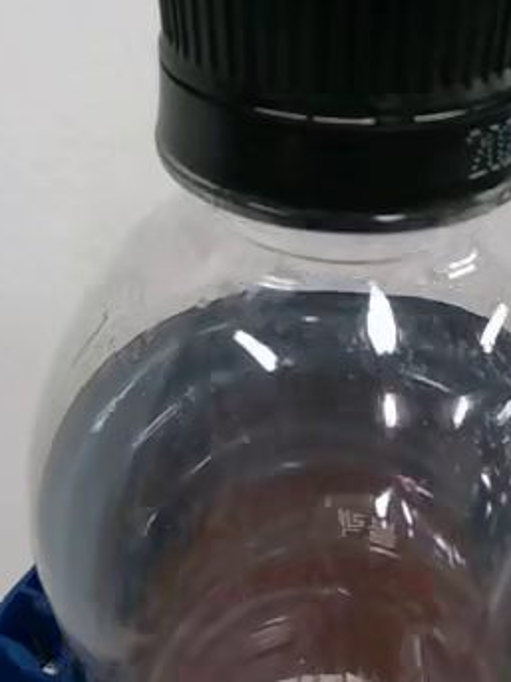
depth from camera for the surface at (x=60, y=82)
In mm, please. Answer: 223
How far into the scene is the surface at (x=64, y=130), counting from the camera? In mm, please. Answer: 227
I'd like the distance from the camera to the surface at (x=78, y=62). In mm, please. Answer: 222
